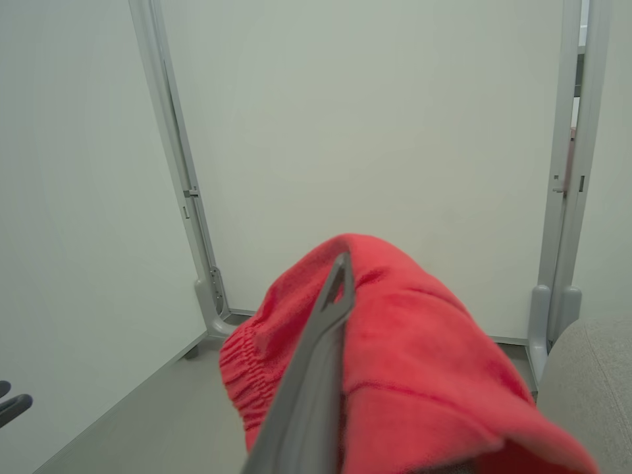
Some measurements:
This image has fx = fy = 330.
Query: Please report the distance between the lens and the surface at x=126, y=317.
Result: 799 millimeters
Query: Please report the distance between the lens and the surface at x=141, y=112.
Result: 821 millimeters
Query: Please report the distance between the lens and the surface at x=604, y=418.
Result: 309 millimeters
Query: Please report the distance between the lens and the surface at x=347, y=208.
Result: 869 millimeters
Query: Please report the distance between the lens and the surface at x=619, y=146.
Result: 585 millimeters
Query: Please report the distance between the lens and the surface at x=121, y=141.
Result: 777 millimeters
